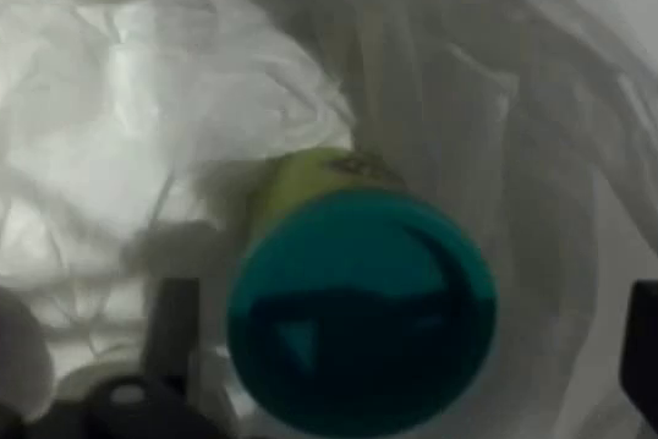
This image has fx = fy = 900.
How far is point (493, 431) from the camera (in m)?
0.221
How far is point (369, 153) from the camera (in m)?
0.206
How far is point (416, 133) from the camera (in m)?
0.199
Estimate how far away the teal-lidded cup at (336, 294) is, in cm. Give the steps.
Physical size ~ 5.0 cm
Opposite edges: (236, 270), (495, 333)
Size in pixels = sqrt((495 - 236)**2 + (333 - 270)**2) = 267 px
Depth = focal length * physical size / size in pixels = 900 * 5.0 / 267 = 16.9 cm
